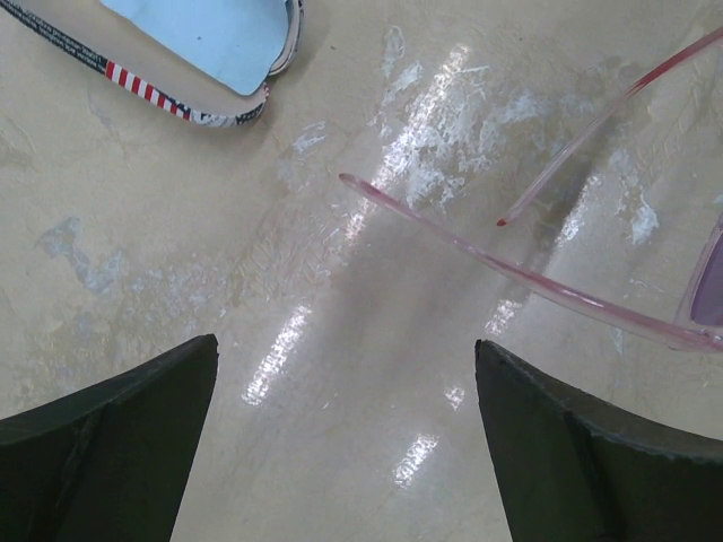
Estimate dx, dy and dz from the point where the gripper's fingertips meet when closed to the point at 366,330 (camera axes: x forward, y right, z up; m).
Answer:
(0.128, 0.007, -0.010)

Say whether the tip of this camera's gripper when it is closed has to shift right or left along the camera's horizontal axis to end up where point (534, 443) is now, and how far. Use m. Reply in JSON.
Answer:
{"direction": "right", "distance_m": 0.044}

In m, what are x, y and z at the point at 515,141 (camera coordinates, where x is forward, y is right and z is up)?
(0.269, 0.090, 0.082)

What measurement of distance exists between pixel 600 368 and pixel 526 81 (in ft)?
0.598

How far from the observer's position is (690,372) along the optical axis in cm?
26.7

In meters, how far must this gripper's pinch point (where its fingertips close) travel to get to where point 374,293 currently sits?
0.128

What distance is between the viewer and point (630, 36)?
10.43 inches

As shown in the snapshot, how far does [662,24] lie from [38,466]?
35.2 centimetres

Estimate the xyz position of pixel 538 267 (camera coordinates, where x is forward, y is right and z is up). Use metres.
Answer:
(0.270, 0.104, 0.005)

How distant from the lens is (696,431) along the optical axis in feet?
0.877

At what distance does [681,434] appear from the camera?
0.073 meters

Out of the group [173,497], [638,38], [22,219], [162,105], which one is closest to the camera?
[173,497]

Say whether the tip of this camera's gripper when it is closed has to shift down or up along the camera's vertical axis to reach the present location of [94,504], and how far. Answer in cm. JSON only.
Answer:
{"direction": "down", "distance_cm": 1.8}

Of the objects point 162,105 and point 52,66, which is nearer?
point 162,105

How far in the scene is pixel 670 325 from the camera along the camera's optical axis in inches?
10.51

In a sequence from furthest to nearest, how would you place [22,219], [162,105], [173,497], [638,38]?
[22,219], [638,38], [162,105], [173,497]

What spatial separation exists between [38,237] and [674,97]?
411 mm

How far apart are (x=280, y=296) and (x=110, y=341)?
0.117 meters

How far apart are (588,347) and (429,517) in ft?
0.478

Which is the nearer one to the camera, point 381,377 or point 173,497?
point 173,497

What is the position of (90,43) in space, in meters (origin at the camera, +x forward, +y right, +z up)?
(0.280, -0.179, 0.149)

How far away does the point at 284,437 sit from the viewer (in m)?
0.280

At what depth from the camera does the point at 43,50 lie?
282 millimetres

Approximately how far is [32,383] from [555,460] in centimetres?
32.9

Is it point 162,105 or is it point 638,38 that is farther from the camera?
point 638,38

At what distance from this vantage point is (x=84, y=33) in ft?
0.917

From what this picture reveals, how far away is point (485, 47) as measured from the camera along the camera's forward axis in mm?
269
